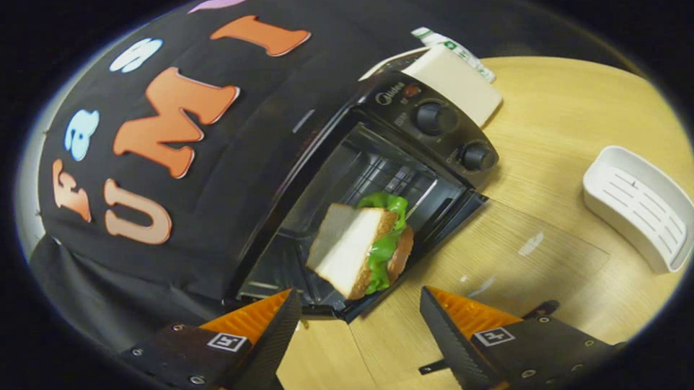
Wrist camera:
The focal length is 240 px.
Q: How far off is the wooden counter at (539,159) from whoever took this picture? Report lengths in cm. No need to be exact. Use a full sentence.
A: Along the camera's viewing axis, the wooden counter at (539,159) is 20 cm out.
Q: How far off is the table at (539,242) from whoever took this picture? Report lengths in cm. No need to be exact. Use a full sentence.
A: Along the camera's viewing axis, the table at (539,242) is 16 cm out.
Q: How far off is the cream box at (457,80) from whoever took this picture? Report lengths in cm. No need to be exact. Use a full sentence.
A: Along the camera's viewing axis, the cream box at (457,80) is 27 cm out.
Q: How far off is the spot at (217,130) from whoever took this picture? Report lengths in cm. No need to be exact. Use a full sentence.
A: Along the camera's viewing axis, the spot at (217,130) is 59 cm out.
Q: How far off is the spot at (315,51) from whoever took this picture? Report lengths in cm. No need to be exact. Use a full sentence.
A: Along the camera's viewing axis, the spot at (315,51) is 56 cm out.
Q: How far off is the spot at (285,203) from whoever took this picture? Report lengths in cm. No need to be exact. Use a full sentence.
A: Along the camera's viewing axis, the spot at (285,203) is 21 cm out.
